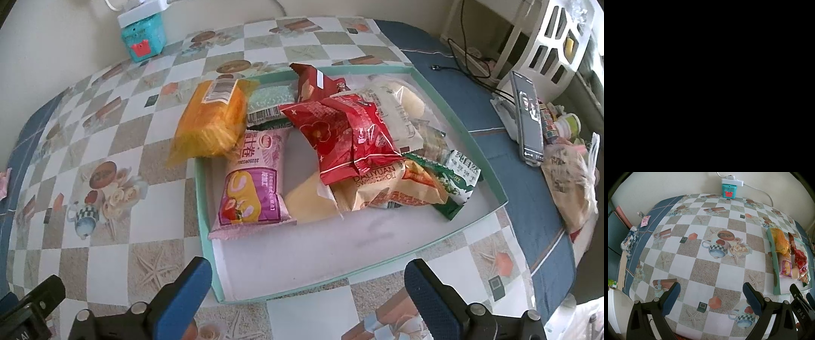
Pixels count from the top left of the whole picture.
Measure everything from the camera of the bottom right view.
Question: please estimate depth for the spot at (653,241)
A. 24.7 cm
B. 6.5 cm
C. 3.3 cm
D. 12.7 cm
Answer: A

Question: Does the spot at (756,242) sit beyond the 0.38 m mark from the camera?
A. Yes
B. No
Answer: B

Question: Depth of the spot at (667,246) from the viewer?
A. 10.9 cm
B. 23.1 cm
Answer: B

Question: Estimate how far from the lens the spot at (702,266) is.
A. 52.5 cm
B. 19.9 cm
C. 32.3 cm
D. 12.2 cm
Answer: B

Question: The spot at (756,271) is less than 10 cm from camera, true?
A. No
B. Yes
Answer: A

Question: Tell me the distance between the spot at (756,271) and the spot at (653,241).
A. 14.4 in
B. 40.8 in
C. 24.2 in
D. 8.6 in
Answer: A

